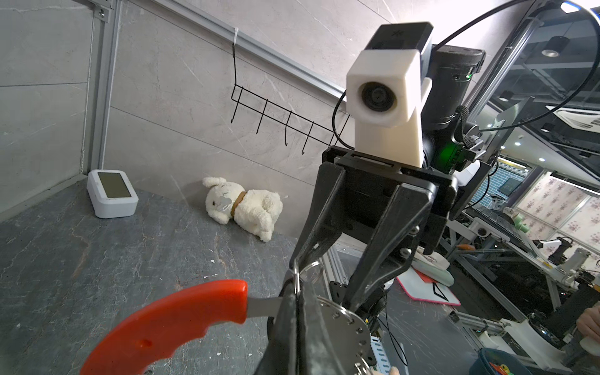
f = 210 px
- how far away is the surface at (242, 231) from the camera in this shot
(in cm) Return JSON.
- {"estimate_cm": 66.3}
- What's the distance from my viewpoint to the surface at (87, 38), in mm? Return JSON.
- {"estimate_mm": 486}
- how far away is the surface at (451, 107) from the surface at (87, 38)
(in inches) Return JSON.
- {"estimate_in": 29.0}
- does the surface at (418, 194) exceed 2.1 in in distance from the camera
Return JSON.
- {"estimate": true}
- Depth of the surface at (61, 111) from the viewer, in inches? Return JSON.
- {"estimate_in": 19.0}
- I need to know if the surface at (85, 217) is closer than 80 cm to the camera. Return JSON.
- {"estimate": true}
